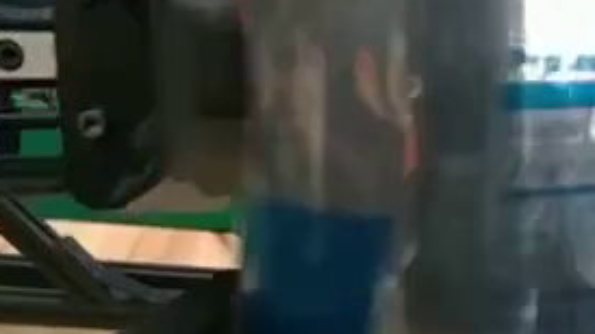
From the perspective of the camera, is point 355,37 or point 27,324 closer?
point 355,37

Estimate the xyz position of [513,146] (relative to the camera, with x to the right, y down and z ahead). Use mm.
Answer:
(24, -2, 77)

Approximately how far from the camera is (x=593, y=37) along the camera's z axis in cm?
7.6

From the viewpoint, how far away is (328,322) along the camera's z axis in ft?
0.278

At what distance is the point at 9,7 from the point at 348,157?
4.13 inches

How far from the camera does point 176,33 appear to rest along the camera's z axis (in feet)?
0.302

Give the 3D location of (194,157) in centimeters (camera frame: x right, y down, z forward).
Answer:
(-1.4, -0.1, 10.0)

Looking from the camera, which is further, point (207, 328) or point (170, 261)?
point (170, 261)

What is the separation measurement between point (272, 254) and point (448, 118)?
0.028 meters

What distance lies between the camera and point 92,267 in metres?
0.545

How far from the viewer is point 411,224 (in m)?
0.080

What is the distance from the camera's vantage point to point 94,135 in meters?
0.137

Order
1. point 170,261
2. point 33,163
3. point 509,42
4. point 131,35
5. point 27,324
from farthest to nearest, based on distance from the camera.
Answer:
point 170,261
point 27,324
point 33,163
point 131,35
point 509,42

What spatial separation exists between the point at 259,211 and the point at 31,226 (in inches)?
18.53

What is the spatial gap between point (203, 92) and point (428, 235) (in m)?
0.034

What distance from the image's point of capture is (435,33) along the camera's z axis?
0.250 ft

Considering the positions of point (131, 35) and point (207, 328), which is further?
point (131, 35)

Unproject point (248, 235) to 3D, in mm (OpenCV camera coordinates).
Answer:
(-6, 9, 93)

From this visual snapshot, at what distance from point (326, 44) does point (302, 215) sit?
2.0 cm

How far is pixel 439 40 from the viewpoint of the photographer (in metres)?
0.076

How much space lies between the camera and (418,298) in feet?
0.264

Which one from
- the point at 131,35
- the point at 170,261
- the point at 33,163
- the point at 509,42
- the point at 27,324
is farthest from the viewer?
the point at 170,261

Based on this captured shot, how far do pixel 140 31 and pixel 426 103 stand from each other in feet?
0.235
